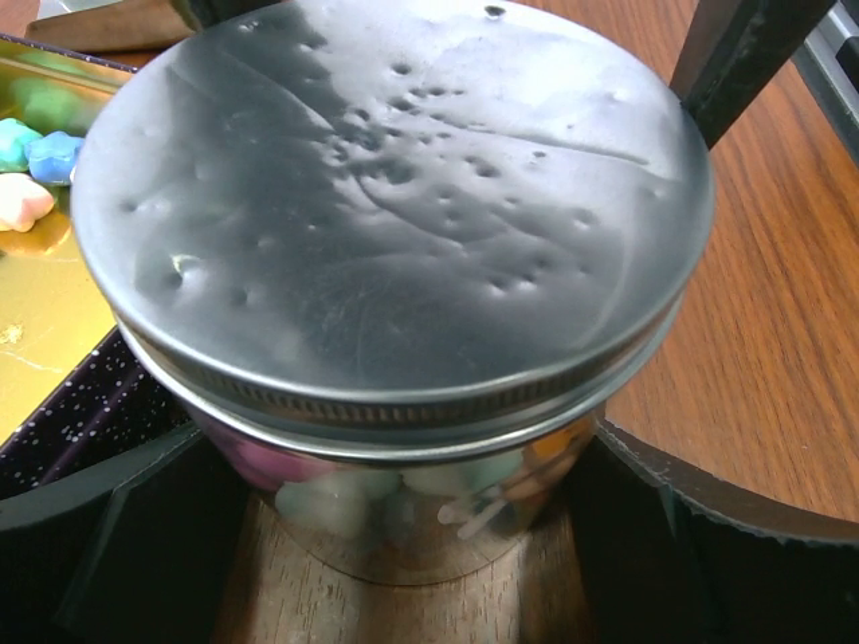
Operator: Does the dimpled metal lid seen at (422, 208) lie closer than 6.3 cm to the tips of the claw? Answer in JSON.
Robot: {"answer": false}
